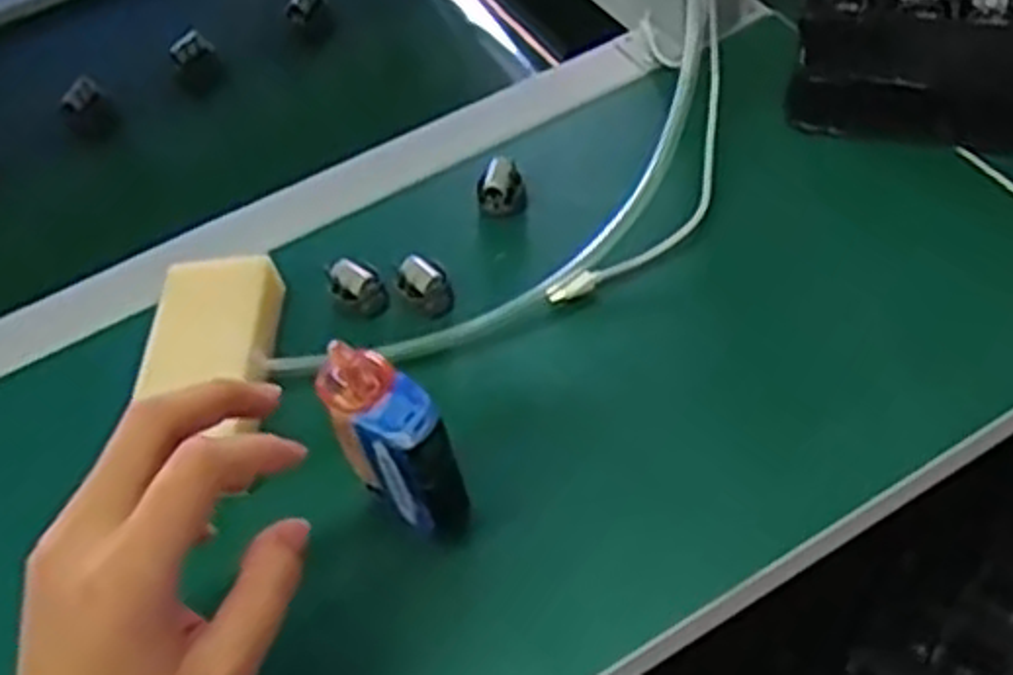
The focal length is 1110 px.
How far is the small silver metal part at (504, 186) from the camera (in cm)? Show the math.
Edge pixels: (501, 155), (501, 217)
True span ≈ 3.3 cm
Span in the image = 217 − 155 = 62 px
Distance = focal length × true span / span in the image = 1110 × 3.3 / 62 = 59.1 cm
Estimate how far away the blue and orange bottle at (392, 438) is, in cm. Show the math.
Edge pixels: (341, 340), (433, 537)
True span ≈ 8.6 cm
Span in the image = √((433 − 341)² + (537 − 340)²) = 217 px
Distance = focal length × true span / span in the image = 1110 × 8.6 / 217 = 44.0 cm
